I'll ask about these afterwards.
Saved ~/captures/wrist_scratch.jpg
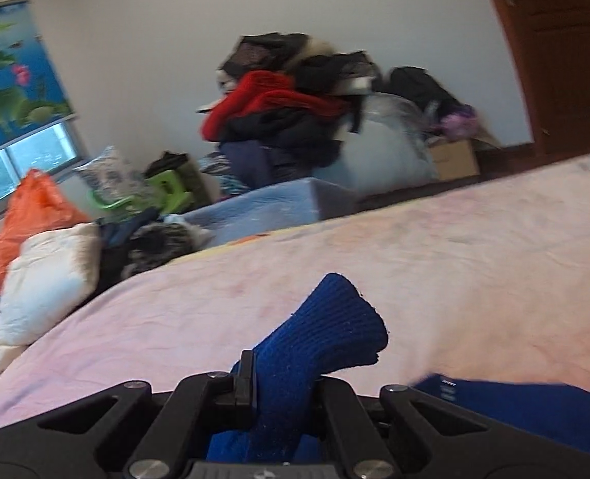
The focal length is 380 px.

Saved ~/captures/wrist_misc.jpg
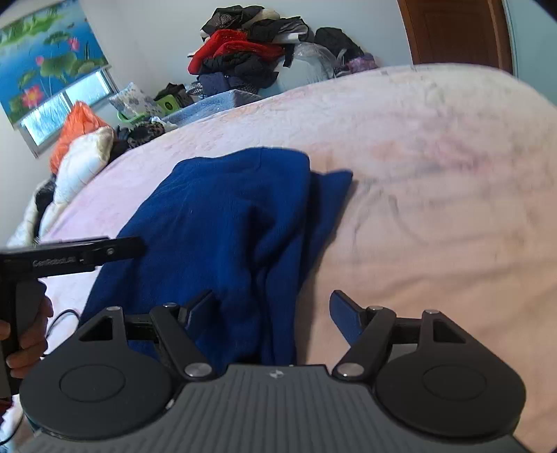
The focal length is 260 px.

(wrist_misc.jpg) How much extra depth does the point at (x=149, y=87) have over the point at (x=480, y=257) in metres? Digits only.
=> 2.24
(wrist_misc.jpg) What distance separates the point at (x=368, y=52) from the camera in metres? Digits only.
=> 1.62
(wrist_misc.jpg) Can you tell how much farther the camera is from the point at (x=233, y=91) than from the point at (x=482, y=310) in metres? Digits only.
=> 0.73
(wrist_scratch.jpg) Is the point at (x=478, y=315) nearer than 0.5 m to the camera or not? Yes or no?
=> Yes.
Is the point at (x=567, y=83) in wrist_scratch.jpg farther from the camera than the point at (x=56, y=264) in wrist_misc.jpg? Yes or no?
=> Yes.
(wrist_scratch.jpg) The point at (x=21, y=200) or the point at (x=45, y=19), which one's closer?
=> point at (x=21, y=200)
